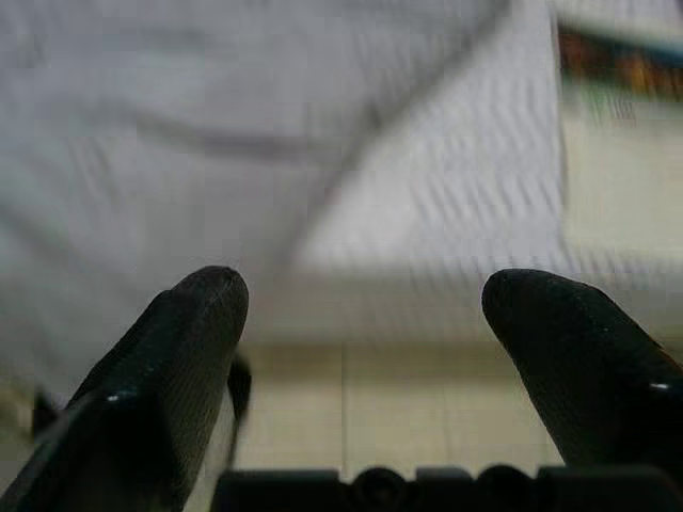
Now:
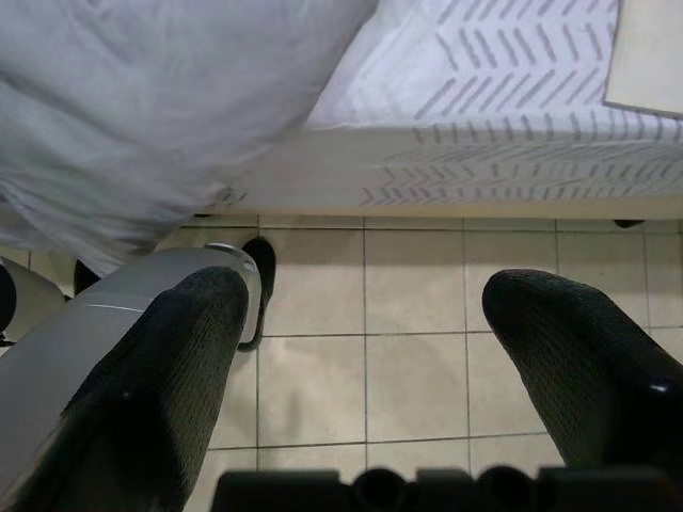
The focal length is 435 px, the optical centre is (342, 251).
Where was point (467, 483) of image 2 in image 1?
on the gripper
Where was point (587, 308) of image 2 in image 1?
on the gripper
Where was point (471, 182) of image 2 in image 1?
[446, 316]
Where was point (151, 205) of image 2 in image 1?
hidden
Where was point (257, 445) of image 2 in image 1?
out of view
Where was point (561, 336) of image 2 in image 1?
on the gripper
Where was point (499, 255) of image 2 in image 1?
[480, 381]
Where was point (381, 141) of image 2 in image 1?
[359, 281]
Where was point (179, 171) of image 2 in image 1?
hidden
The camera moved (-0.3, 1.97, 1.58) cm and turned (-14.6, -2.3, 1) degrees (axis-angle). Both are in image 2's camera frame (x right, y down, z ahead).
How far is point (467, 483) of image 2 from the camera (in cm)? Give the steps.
In image 1: it moves with the camera, so can't triangulate
Estimated depth ~ 5.3 cm
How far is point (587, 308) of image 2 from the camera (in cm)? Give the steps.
In image 1: it moves with the camera, so can't triangulate
Estimated depth ~ 7.4 cm
